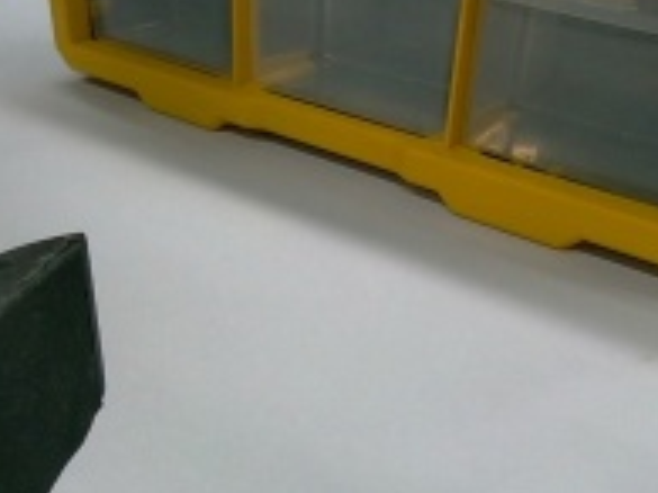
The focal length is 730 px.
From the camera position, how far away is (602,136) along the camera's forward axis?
277 millimetres

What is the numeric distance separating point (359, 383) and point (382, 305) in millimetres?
41

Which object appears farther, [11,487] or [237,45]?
[237,45]

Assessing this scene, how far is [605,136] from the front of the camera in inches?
10.84

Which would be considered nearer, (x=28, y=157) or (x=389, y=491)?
(x=389, y=491)

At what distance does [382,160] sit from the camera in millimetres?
328

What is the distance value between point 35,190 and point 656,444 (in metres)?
0.259

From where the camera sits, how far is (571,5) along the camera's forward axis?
25.0 cm

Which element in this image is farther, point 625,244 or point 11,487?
point 625,244

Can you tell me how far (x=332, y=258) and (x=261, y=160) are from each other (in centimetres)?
9.4

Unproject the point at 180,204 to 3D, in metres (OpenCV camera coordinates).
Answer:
(-0.062, -0.018, 0.314)

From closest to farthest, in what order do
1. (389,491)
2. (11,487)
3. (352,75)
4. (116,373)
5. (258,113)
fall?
(11,487)
(389,491)
(116,373)
(352,75)
(258,113)

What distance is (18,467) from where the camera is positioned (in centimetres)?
7.8

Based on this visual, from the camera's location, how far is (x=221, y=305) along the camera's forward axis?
9.89 inches

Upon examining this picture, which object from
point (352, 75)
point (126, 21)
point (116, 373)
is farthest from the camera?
point (126, 21)

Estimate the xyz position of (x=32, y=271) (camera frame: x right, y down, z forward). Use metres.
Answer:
(-0.032, 0.003, 0.082)

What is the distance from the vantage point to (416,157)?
314 mm

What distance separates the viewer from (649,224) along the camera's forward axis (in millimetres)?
263

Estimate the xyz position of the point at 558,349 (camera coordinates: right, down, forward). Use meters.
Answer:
(0.075, 0.033, 0.234)

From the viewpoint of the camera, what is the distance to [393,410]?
210mm

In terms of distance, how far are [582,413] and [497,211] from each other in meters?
0.108

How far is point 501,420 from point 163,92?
26.5 centimetres
